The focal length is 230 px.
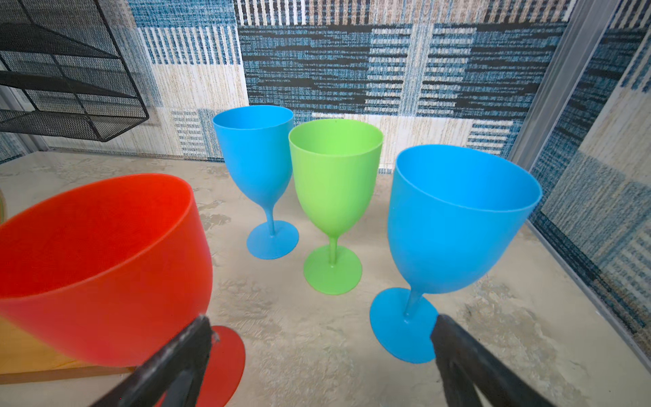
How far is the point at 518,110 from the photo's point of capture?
0.427 m

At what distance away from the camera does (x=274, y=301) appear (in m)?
0.259

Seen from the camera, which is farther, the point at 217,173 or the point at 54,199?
the point at 217,173

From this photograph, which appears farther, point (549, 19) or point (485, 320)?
point (549, 19)

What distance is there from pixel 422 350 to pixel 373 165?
6.78 inches

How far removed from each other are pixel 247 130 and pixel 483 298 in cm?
30.6

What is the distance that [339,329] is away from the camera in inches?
9.23

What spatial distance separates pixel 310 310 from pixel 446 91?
435mm

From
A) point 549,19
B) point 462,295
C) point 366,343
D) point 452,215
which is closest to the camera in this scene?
point 452,215

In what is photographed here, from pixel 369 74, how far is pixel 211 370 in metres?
0.479

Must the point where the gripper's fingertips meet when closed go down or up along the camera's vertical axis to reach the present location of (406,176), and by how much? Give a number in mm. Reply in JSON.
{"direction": "up", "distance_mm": 69}

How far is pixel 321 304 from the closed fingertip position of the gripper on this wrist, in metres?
0.173

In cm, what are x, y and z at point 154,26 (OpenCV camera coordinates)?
(-33.4, -32.5, 45.6)

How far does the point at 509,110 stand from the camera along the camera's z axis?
0.431 metres

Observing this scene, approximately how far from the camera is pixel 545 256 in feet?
1.018

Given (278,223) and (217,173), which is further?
(217,173)

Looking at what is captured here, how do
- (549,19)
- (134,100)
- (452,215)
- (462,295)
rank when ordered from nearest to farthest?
1. (452,215)
2. (462,295)
3. (549,19)
4. (134,100)

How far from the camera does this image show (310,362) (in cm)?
21.1

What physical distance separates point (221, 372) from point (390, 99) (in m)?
0.476

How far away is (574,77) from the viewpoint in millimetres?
363

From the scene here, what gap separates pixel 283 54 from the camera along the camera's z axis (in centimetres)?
44.7

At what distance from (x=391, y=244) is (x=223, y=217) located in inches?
11.56

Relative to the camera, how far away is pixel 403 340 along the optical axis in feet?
0.738

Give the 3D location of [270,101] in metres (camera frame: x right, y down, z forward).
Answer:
(-0.112, -0.201, 0.498)

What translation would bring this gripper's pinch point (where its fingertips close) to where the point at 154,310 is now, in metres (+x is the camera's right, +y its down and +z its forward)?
(-0.077, -0.003, 0.012)

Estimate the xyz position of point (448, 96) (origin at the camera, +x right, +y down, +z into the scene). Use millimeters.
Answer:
(242, -187, 438)

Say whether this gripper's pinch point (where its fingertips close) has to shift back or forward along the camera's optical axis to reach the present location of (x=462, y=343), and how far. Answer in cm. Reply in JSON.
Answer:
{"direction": "back", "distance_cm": 1.8}
